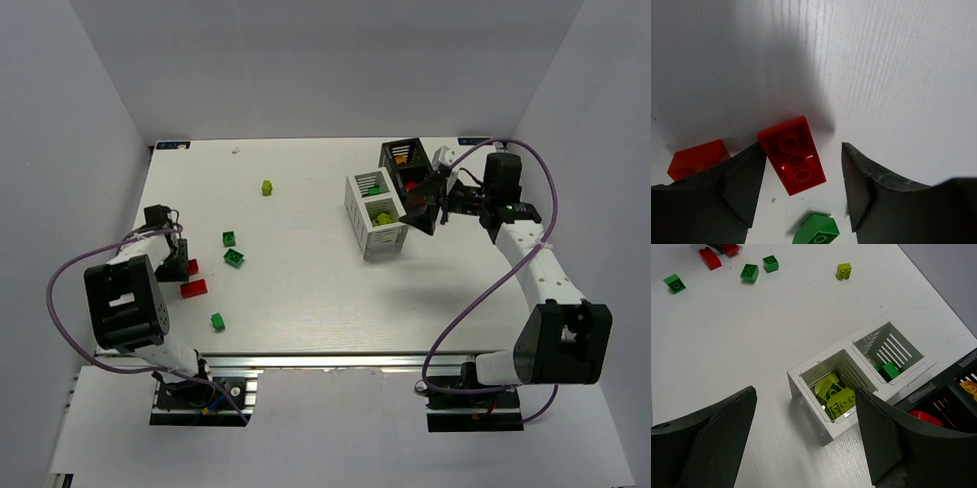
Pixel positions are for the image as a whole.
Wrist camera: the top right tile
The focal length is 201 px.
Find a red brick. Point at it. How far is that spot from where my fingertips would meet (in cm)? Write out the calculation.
Where the fingertips would meet: pixel (803, 146), depth ~ 14.9 cm
Red brick: pixel (793, 160), depth ~ 14.1 cm
Ahead = object depth - fingertip depth = 14.1 - 14.9 = -0.8 cm
Right of the fingertips ~ -0.6 cm
Down from the fingertips ~ 0.9 cm
Straight-line distance = sqrt(ahead**2 + right**2 + down**2) = sqrt((-0.8)**2 + (-0.6)**2 + 0.9**2) = 1.3 cm
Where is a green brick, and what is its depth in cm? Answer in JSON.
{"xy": [817, 231], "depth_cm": 19.8}
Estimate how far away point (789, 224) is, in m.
0.218
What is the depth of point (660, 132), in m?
0.125
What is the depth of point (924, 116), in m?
0.182
